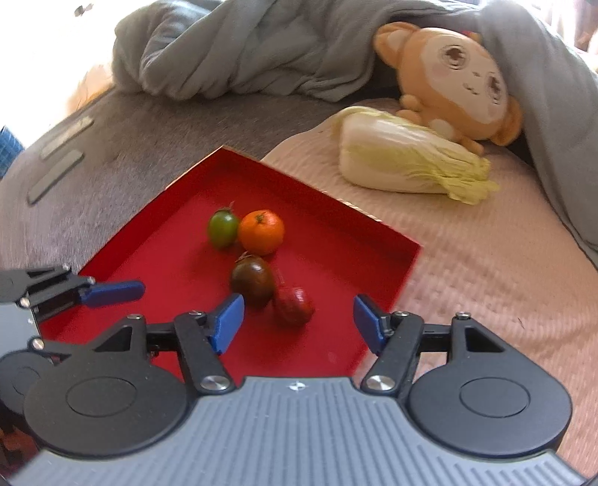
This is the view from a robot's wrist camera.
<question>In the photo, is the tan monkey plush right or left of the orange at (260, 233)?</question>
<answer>right</answer>
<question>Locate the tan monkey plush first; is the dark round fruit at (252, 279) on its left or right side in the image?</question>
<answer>left</answer>
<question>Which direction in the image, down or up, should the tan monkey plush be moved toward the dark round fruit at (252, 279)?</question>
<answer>down</answer>
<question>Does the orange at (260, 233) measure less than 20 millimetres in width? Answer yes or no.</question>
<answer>no</answer>
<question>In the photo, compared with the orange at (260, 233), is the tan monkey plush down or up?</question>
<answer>up</answer>
